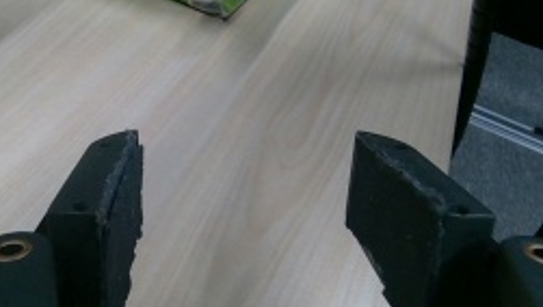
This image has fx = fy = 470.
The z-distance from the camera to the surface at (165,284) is 16.2 centimeters.
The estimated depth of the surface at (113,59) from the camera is 22.8 centimeters.
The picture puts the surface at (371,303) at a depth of 17.9 centimeters.
